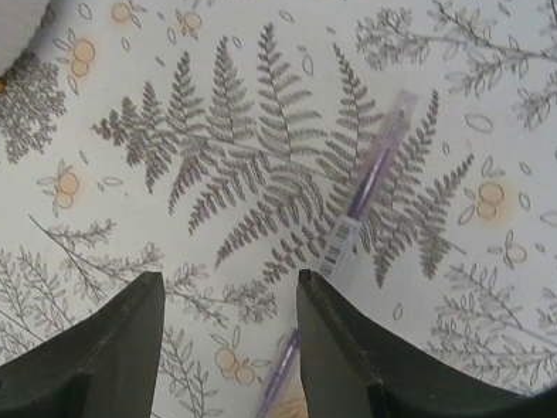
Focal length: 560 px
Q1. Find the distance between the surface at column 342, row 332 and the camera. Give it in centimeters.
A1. Approximately 10.0 centimeters

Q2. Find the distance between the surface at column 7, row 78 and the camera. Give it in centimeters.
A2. Approximately 25.1 centimeters

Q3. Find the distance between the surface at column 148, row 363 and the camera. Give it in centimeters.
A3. Approximately 12.2 centimeters

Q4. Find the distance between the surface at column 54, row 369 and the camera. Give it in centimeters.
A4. Approximately 7.9 centimeters

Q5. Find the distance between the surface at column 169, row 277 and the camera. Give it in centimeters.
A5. Approximately 23.8 centimeters

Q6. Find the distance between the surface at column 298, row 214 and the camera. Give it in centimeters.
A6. Approximately 22.8 centimeters

